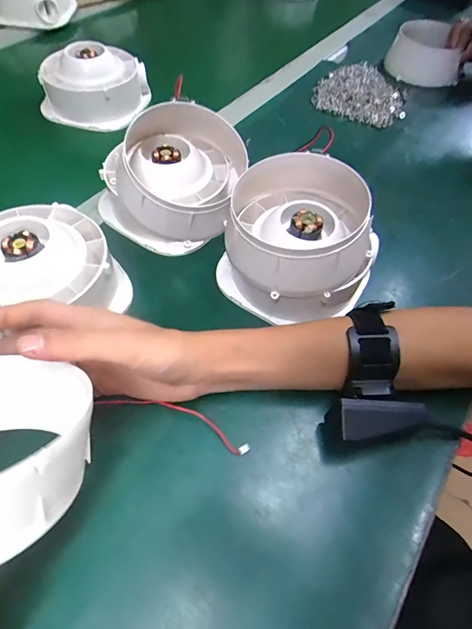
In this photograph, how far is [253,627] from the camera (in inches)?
9.31

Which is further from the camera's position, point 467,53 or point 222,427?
point 467,53

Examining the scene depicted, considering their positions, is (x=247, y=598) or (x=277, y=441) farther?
(x=277, y=441)

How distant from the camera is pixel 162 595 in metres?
0.240

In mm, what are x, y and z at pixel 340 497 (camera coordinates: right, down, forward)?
(76, 132, 277)

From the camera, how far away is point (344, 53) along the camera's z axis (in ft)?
2.175

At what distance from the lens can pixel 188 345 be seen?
0.860ft

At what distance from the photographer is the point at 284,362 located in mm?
287

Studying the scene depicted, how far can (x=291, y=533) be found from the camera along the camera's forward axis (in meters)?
0.265

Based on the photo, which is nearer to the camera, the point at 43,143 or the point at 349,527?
the point at 349,527

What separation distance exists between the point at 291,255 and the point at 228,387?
112 mm

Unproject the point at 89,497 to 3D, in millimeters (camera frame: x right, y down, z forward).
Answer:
(-100, 125, 262)

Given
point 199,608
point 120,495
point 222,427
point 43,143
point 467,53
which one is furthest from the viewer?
point 43,143

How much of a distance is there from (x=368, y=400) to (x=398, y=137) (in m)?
0.420

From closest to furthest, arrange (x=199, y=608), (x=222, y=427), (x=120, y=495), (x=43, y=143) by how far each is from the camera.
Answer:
(x=199, y=608)
(x=120, y=495)
(x=222, y=427)
(x=43, y=143)

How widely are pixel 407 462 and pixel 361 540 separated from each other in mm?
67

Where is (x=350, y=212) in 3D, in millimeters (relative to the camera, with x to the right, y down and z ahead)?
(111, -100, 373)

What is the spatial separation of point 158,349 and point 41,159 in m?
0.739

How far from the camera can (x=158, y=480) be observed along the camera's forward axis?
0.274 meters

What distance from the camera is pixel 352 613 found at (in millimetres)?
241

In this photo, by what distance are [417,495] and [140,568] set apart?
0.198 metres

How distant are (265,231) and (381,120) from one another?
1.125 feet

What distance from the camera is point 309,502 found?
0.275m
